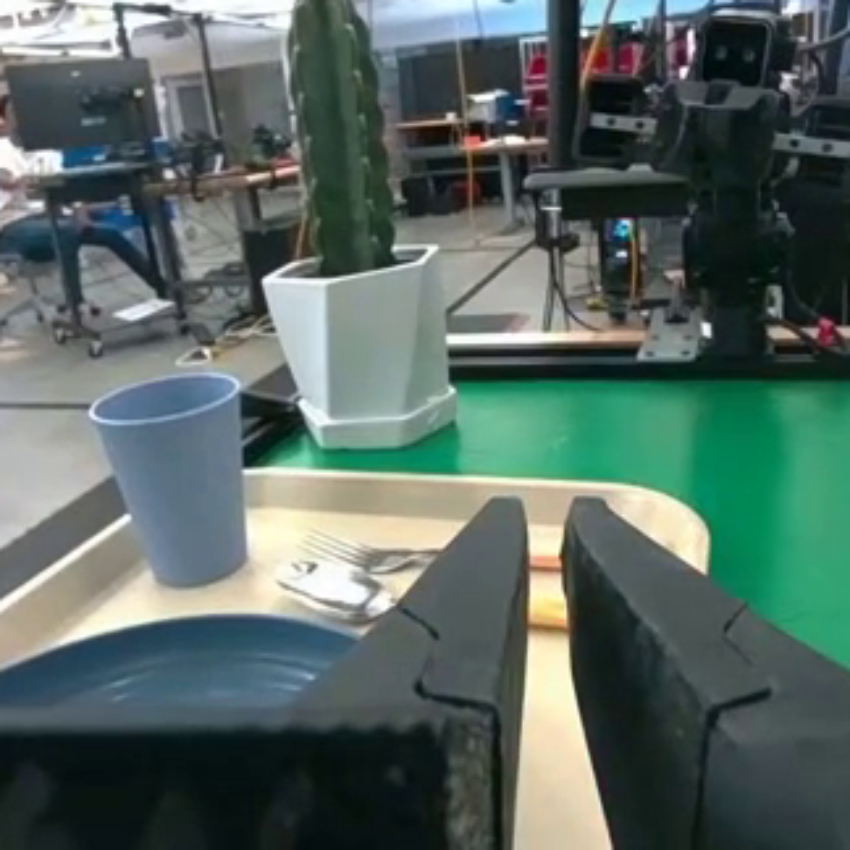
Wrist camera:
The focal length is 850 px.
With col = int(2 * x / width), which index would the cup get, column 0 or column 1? Column 0
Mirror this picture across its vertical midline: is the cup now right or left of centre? Right
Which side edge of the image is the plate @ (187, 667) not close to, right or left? Right
